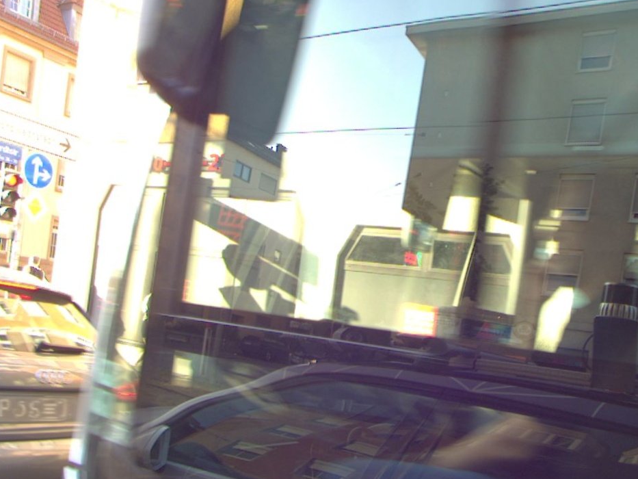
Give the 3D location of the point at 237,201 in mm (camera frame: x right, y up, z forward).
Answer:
(-162, 71, 1365)

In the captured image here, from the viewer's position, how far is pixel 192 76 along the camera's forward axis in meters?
1.41

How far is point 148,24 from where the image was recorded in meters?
1.26

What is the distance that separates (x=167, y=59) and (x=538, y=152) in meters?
0.75

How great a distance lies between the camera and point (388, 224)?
1.20 meters

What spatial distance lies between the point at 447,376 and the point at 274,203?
986mm

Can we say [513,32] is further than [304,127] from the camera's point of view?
No

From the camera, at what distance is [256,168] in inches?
58.8

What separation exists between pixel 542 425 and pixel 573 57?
2.57 m

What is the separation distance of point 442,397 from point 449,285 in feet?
3.90

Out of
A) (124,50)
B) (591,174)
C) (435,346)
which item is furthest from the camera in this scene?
(435,346)

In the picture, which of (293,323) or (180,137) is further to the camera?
(180,137)

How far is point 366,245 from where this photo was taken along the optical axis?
1.21 metres

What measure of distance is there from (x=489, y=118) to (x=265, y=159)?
0.47 metres

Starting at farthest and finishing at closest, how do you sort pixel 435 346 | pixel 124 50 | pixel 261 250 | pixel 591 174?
pixel 435 346 → pixel 261 250 → pixel 124 50 → pixel 591 174

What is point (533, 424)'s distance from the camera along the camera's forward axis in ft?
10.9

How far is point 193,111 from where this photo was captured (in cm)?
143

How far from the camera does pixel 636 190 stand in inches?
42.5

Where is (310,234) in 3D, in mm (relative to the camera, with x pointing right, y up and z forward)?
(-14, 7, 1215)

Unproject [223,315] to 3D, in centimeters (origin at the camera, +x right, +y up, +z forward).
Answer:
(-19, -15, 134)

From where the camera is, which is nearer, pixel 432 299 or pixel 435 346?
pixel 432 299

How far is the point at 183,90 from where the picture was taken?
1.44 meters

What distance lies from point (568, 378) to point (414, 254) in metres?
0.53
